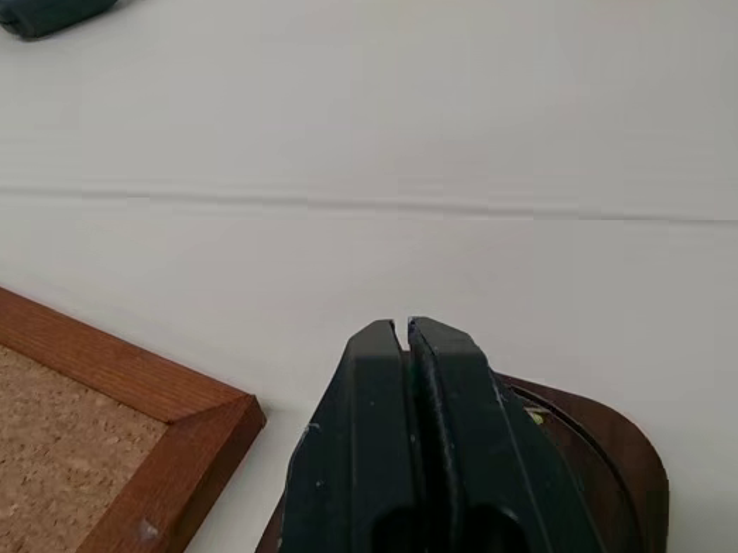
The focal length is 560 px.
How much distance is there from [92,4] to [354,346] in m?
0.406

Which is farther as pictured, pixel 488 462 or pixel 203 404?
pixel 203 404

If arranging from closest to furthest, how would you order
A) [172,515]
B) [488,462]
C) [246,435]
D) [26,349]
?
[488,462] < [172,515] < [246,435] < [26,349]

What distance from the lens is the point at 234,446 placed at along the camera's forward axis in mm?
160

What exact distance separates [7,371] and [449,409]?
179 millimetres

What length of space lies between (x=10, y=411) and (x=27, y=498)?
34 mm

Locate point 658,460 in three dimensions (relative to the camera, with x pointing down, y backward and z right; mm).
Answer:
(49, -148, 77)

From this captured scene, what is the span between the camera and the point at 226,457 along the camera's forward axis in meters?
0.158

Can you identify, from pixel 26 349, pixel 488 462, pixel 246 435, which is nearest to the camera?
pixel 488 462

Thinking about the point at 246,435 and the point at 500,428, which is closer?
the point at 500,428

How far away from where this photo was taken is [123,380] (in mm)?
176

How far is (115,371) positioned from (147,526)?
0.184 feet

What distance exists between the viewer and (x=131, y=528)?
0.142m

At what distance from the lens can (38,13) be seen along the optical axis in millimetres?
359

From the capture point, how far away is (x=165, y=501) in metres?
0.146

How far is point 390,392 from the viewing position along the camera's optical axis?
70 millimetres

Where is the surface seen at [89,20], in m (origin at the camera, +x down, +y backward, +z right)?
(-0.191, -0.403, -0.208)

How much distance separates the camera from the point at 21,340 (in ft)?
0.626

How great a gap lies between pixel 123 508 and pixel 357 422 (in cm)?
11.3

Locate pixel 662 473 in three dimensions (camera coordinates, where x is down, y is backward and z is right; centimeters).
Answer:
(5.1, -14.5, 7.7)

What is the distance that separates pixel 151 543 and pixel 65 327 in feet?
0.298

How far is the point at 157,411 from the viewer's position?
0.167 m
